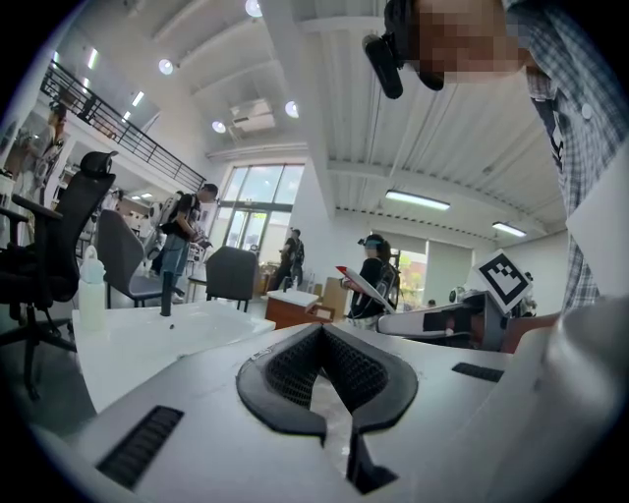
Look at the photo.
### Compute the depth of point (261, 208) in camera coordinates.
Roughly 4.79m

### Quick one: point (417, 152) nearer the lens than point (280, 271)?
Yes

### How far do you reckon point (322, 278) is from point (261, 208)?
Roughly 3.11m

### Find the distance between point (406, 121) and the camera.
Roughly 1.25m

